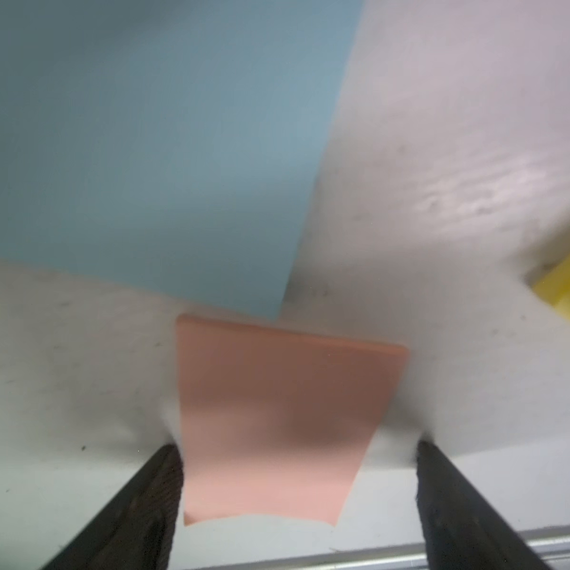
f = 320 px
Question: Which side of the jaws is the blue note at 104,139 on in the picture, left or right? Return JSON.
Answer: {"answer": "left"}

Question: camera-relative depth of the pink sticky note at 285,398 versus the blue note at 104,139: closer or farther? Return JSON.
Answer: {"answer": "farther"}

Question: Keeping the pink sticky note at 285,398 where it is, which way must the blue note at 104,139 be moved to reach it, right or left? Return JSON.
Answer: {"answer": "right"}

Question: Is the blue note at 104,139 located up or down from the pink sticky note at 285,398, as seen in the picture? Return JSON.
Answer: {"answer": "up"}

